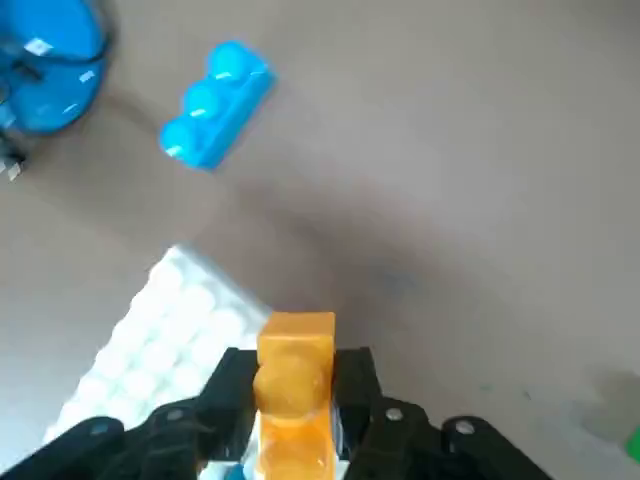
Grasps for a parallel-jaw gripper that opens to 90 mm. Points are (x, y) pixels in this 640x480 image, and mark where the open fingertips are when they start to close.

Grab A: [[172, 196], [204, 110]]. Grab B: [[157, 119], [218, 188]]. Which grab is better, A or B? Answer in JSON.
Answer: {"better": "B", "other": "finger_hits_object"}

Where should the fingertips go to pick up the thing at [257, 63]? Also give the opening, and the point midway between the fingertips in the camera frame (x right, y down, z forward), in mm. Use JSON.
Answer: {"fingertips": [[181, 82], [255, 140]], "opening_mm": 75, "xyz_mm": [-82, -104, 303]}

